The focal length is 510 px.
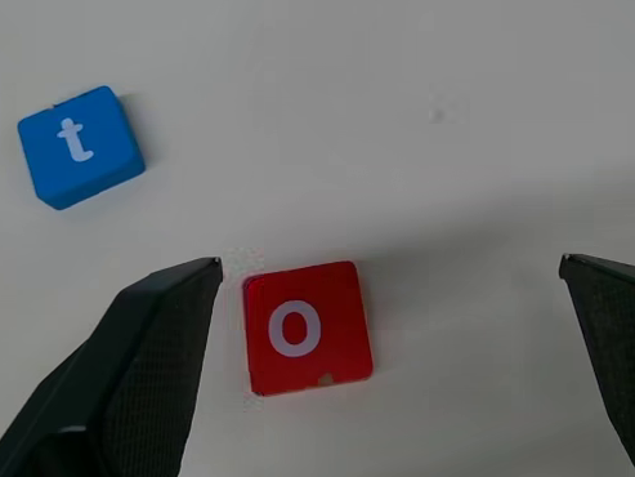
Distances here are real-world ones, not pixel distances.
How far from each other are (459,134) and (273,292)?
78 mm

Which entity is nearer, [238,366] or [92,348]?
[92,348]

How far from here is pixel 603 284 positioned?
0.086m

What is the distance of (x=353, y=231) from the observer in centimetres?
15.1

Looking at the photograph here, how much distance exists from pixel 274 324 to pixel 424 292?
4.3cm

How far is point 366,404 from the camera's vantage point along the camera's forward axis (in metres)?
0.134

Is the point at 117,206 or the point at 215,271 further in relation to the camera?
the point at 117,206

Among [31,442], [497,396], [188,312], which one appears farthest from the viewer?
[497,396]

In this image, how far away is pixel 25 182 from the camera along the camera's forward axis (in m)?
0.167

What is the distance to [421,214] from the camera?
0.150 metres

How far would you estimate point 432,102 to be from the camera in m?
0.166

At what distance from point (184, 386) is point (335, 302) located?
0.057m

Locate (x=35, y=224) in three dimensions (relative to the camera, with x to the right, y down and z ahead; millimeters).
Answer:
(-88, -4, 161)

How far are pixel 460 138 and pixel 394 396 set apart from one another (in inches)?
3.23

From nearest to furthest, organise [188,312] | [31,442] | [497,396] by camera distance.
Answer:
[31,442], [188,312], [497,396]

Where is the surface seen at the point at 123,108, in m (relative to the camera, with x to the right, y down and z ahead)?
(-0.065, -0.044, 0.172)

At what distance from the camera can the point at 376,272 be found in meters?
0.146

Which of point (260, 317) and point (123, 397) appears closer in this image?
point (123, 397)

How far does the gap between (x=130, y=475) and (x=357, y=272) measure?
9.1 centimetres

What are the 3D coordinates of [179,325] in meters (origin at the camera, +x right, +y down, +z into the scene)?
(-0.022, 0.014, 0.081)

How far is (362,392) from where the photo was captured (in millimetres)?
135

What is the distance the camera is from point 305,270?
13.7cm
